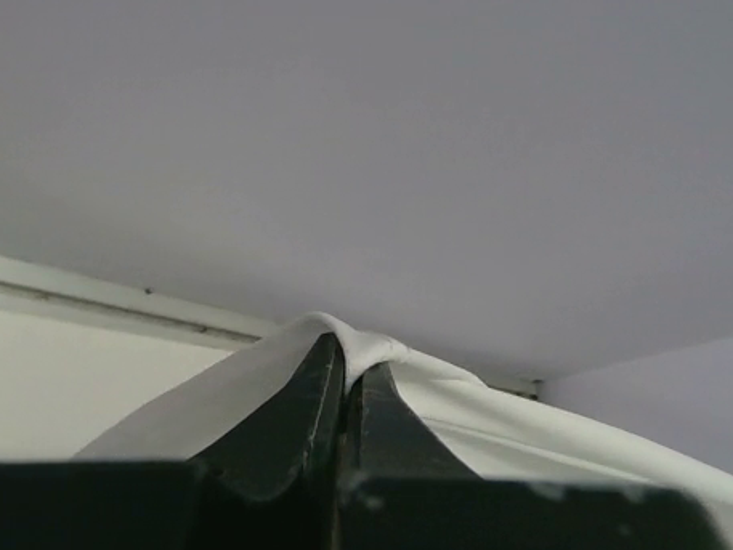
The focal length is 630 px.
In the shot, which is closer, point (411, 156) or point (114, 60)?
point (114, 60)

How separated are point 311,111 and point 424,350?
1.662 ft

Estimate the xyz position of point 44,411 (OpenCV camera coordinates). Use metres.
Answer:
(-0.238, 0.101, 0.464)

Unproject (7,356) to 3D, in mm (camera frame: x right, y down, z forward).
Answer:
(-262, 60, 458)

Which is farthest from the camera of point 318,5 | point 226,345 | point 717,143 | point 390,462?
point 226,345

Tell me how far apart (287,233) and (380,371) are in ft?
1.184

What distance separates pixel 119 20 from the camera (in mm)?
268

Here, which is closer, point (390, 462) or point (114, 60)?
point (390, 462)

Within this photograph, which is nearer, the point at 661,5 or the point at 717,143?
the point at 661,5

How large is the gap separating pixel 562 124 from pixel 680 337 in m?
0.589

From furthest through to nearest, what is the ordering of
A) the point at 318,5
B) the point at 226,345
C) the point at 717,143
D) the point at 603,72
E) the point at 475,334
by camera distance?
1. the point at 475,334
2. the point at 226,345
3. the point at 717,143
4. the point at 603,72
5. the point at 318,5

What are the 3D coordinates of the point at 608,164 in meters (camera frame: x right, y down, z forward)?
(0.155, -0.071, 0.401)

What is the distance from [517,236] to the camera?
0.496 metres

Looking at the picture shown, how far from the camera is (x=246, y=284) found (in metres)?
0.559

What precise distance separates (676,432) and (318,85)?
78.1cm

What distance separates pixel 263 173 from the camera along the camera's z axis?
1.284 feet

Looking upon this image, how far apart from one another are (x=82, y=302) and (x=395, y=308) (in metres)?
0.292

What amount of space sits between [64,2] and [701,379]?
2.873 ft

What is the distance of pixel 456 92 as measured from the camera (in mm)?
326

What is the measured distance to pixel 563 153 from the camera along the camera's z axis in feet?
1.265

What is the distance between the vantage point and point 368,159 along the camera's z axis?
1.251 ft

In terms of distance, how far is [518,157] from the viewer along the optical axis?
1.275 feet

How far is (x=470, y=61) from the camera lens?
304 mm
